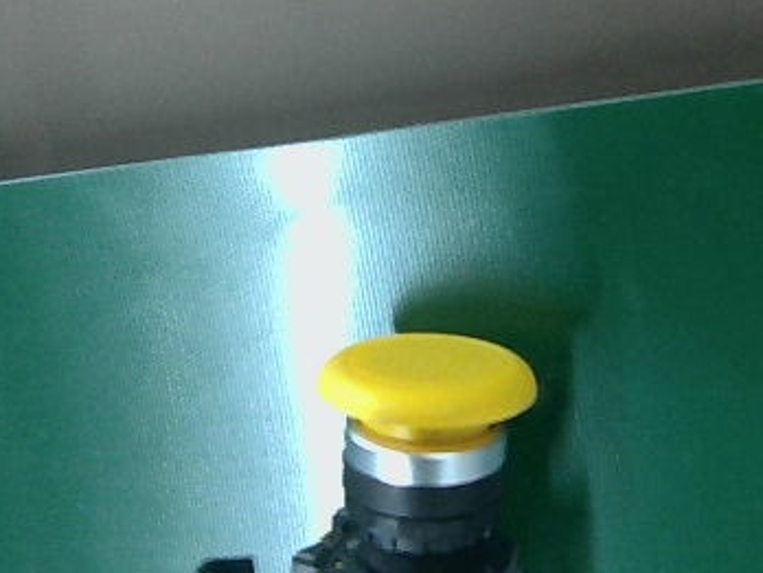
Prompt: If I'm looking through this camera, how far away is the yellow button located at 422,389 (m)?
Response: around 0.176 m

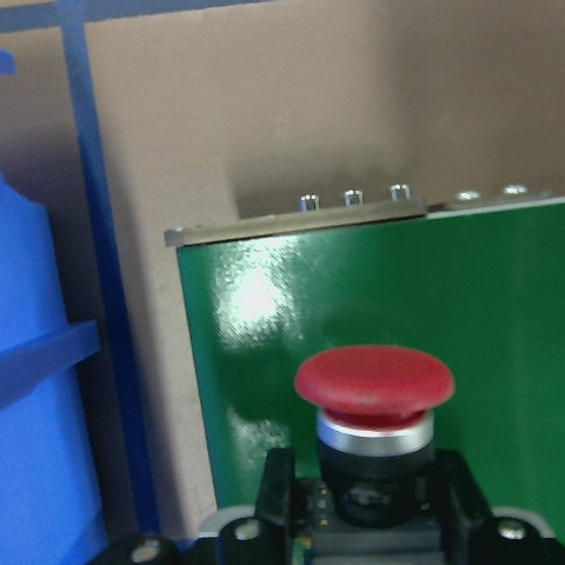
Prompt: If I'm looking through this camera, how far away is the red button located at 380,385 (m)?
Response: around 0.125 m

